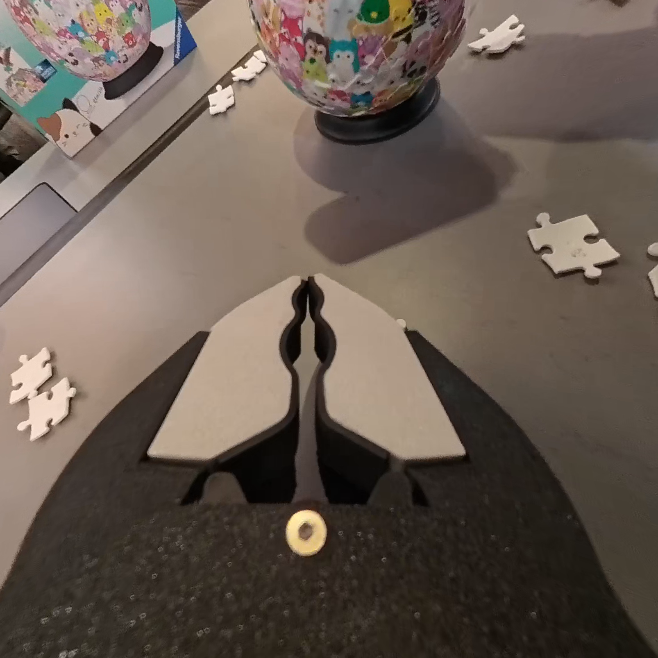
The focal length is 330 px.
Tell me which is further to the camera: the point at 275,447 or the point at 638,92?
the point at 638,92

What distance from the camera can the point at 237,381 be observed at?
79 mm

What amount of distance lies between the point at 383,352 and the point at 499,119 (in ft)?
0.656

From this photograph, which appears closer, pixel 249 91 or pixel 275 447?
pixel 275 447

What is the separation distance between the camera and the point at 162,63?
32.8cm

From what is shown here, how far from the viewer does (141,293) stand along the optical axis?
0.220 m

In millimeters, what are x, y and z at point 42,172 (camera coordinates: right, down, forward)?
(-304, -165, 319)

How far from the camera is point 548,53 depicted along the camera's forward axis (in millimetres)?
214

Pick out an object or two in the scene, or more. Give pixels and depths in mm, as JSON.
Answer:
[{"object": "puzzle box", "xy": [59, 16], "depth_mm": 253}, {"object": "grey bench", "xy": [216, 216], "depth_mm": 231}, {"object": "puzzle ball", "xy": [357, 12], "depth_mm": 139}]

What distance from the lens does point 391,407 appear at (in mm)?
75

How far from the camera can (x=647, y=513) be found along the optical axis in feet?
0.407

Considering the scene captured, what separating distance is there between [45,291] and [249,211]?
0.177 m

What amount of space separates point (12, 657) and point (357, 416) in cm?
5.8

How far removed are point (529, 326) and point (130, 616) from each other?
16.4 cm

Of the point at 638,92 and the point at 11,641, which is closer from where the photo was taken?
the point at 11,641

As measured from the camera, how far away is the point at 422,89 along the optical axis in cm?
21.8

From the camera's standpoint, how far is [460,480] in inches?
2.49

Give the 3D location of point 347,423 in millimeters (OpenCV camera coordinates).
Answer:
(3, 20, 72)
